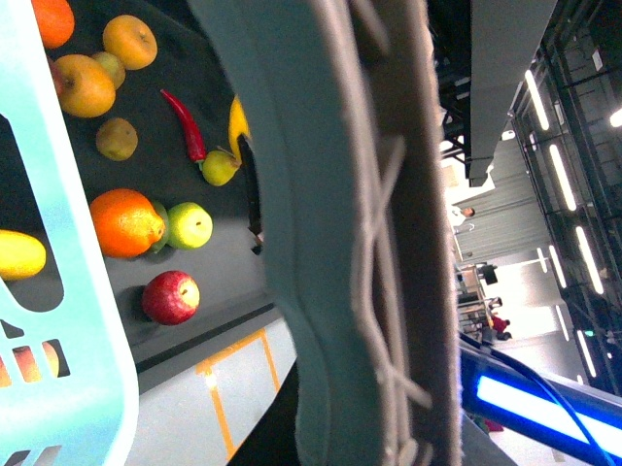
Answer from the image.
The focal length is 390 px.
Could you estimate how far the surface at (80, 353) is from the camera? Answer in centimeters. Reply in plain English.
The camera sees the surface at (80, 353) at a depth of 19.9 cm.
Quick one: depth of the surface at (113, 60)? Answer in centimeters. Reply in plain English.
The camera sees the surface at (113, 60) at a depth of 56.9 cm.
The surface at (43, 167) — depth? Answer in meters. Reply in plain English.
From the lens, the surface at (43, 167) is about 0.174 m away.
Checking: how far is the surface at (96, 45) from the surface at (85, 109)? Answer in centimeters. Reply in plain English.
A string stretched from the surface at (96, 45) to the surface at (85, 109) would measure 16.0 cm.
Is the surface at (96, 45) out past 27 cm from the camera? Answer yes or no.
yes
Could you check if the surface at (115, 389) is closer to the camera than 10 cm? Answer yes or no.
no
